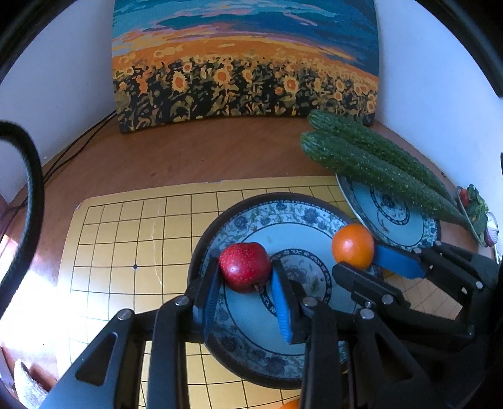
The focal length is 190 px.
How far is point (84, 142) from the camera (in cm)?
23.1
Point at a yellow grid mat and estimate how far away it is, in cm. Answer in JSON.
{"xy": [126, 239], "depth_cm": 14.3}
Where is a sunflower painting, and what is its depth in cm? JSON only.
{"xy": [245, 69], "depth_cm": 22.7}
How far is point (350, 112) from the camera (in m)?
0.298
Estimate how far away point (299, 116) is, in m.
0.290
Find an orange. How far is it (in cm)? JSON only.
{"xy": [353, 246], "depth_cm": 11.2}
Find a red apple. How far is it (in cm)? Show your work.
Position in the image: (245, 266)
Edge pixels: (222, 277), (269, 256)
Size in the image = √((269 - 222)² + (277 - 256)²) = 51 px
Actual size ≈ 3.0 cm
Depth = focal length × actual size / size in the image = 190 × 3.0 / 51 = 11.2 cm
